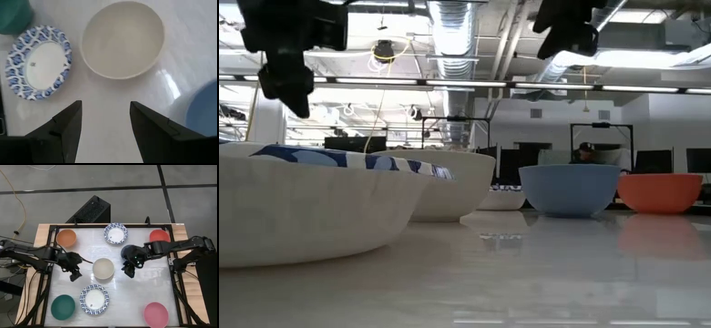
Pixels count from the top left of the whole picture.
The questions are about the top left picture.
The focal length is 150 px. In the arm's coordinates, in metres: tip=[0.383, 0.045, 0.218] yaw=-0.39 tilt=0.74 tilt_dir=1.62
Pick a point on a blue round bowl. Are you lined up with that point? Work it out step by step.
Blue round bowl: pixel (213, 108)
Going straight down, the gripper lands at: (133, 120)
Gap right in the image ≈ 0.131 m
Gap up in the image ≈ 0.016 m
Image right, in the arm's axes = (cos(yaw), sin(yaw)) = (cos(-0.39), sin(-0.39)) = (0.925, -0.380)
Image up, in the arm's axes = (-sin(yaw), cos(yaw)) = (0.380, 0.925)
Move = gap right × image right + gap up × image up = 0.131 × (0.925, -0.380) + 0.016 × (0.380, 0.925) = (0.127, -0.035) m
Goal = tip + move = (0.383, 0.045) + (0.127, -0.035) = (0.510, 0.010) m
Length of the move = √(0.127² + (-0.035)²) = 0.132 m
Lined up (within 0.02 m)? 0.132 ≥ 0.02, so no
